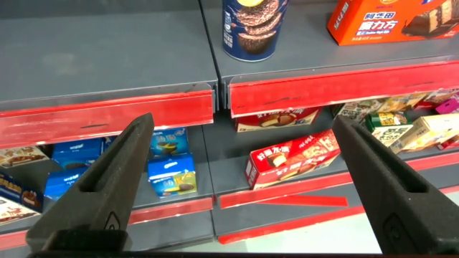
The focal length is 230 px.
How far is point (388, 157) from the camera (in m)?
0.090
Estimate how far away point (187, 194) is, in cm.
61.0
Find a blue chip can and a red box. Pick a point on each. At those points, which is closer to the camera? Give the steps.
Blue chip can: at (252, 16), depth ≈ 25.8 cm
Red box: at (281, 161), depth ≈ 56.2 cm
Comparison: 25.8 < 56.2
Closer to the camera: blue chip can
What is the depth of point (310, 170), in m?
0.662
